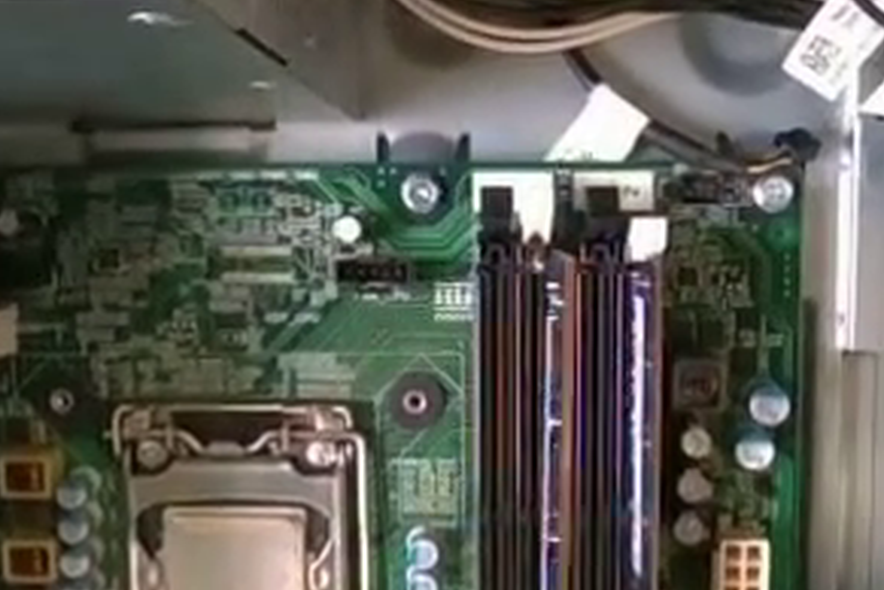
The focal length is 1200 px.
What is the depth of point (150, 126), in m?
0.252
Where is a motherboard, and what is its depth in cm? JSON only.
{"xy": [62, 488], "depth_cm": 24.9}
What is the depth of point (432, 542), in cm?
25.5
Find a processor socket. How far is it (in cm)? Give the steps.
Position in the image: (244, 491)
Edges: (132, 559), (366, 559)
Apparent size = 366 − 132 = 234 px
Physical size ≈ 4.9 cm
Distance from the camera = focal length × physical size / apparent size = 1200 × 4.9 / 234 = 25.1 cm
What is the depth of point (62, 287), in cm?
25.2
